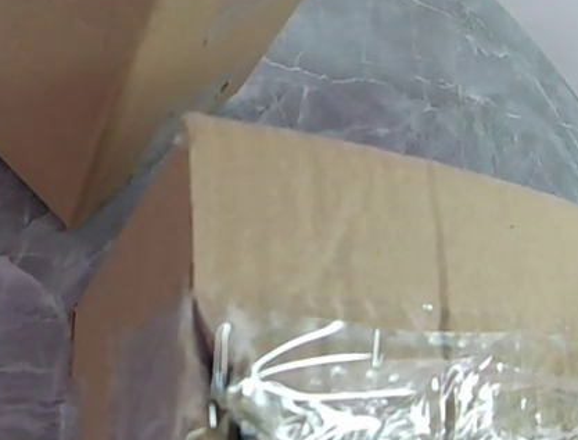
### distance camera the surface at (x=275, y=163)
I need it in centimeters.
~13.3 cm

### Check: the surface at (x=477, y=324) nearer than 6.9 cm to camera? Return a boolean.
false

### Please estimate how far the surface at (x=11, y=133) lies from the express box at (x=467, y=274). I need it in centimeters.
~18.6 cm

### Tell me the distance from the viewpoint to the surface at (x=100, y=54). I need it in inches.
~6.2 in

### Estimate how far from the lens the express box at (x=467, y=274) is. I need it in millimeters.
~150 mm

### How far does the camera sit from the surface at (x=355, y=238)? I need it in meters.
~0.136 m

